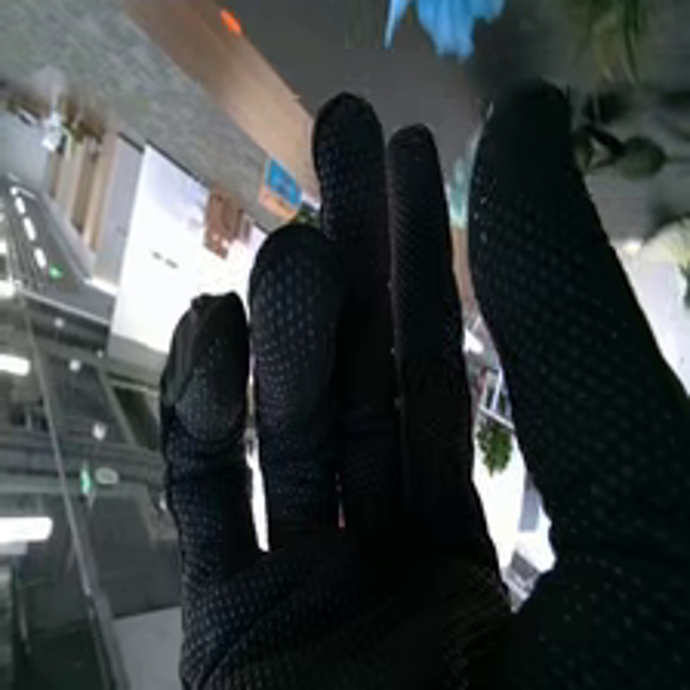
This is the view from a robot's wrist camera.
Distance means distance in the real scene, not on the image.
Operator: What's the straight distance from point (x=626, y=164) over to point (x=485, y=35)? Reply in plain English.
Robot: A string stretched from point (x=626, y=164) to point (x=485, y=35) would measure 0.064 meters.
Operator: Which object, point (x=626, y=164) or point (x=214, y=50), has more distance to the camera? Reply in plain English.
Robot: For point (x=626, y=164) versus point (x=214, y=50), the deeper object is point (x=214, y=50).
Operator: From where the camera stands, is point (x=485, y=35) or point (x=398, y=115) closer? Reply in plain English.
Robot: Comparing point (x=485, y=35) and point (x=398, y=115), the smaller distance from the camera belongs to point (x=485, y=35).
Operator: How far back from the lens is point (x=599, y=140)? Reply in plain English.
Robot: The photo places point (x=599, y=140) at a depth of 0.140 meters.
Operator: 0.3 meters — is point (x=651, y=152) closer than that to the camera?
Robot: Yes
